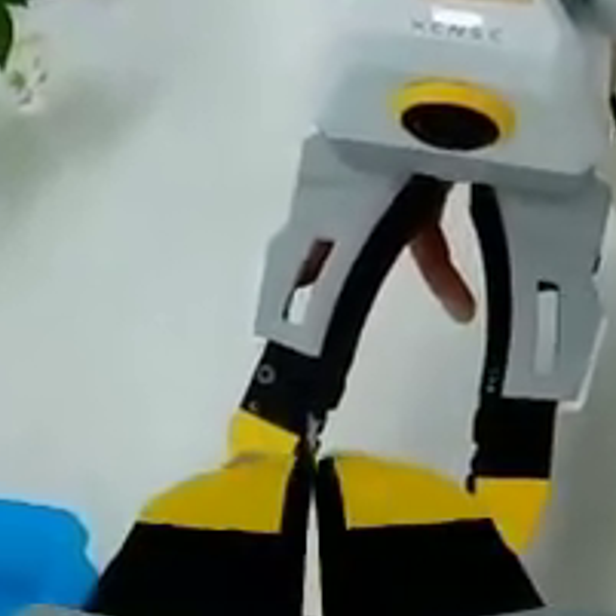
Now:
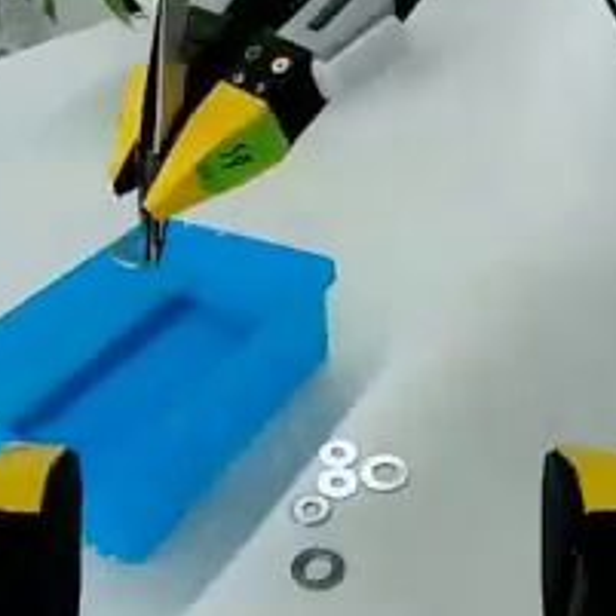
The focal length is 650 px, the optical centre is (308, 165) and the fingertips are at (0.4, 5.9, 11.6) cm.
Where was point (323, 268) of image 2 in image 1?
[70, 525]
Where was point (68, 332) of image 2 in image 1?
out of view
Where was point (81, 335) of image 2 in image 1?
out of view
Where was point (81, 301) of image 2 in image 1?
out of view
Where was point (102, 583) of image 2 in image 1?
out of view
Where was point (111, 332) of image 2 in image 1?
out of view
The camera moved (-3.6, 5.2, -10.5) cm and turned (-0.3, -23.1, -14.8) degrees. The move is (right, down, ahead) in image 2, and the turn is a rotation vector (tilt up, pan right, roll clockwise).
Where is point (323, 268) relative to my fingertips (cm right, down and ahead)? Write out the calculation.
In image 1: (70, 525)
Lens distortion: too large to triangulate
Depth by eye ≈ 30.7 cm
Right of the camera = (x − centre x) × depth ÷ focal length = (323 − 308) × 30.7 ÷ 650 = 0.7 cm
Down from the camera = (y − centre y) × depth ÷ focal length = (268 − 165) × 30.7 ÷ 650 = 4.9 cm
Offset = (right, down, depth) − fingertips = (0.7, 4.9, 30.7) − (0.4, 5.9, 11.6) = (0.3, -1.0, 19.1) cm
Is that point where the fingertips would close? no
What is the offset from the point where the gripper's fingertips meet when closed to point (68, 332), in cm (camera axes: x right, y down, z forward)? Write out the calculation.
In image 1: out of view, so can't triangulate
Depth by eye ≈ 30.8 cm
Right of the camera ≈ -12.2 cm
Down from the camera ≈ 8.5 cm
Offset = (right, down, depth) − fingertips = (-12.2, 8.5, 30.8) − (0.4, 5.9, 11.6) = (-12.6, 2.6, 19.2) cm
Is that point where the fingertips would close? no
